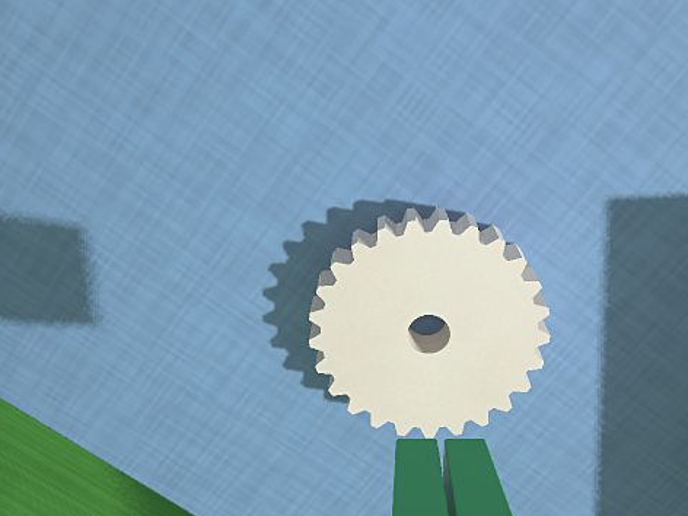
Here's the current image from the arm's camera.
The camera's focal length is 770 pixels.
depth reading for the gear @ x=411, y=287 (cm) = 15.5
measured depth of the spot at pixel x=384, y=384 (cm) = 16.3
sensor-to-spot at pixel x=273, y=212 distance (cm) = 16.0
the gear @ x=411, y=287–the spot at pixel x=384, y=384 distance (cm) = 2.3
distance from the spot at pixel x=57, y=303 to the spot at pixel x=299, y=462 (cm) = 6.5
